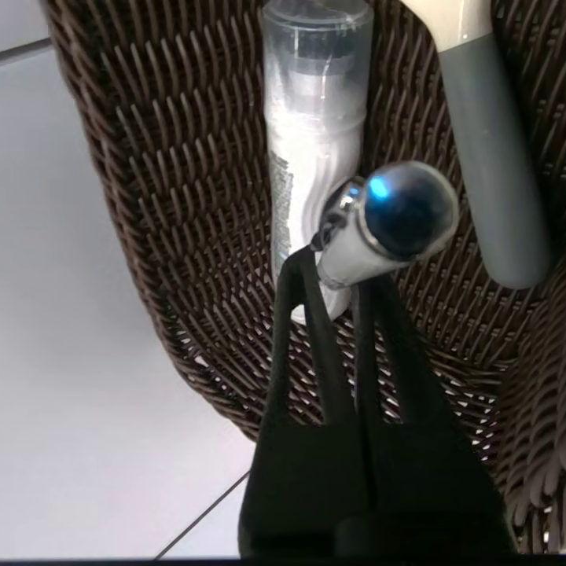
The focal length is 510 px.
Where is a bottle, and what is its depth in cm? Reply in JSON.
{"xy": [318, 30], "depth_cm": 16.7}
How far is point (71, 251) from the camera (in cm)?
22.1
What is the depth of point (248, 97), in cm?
21.5
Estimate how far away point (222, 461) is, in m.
0.427
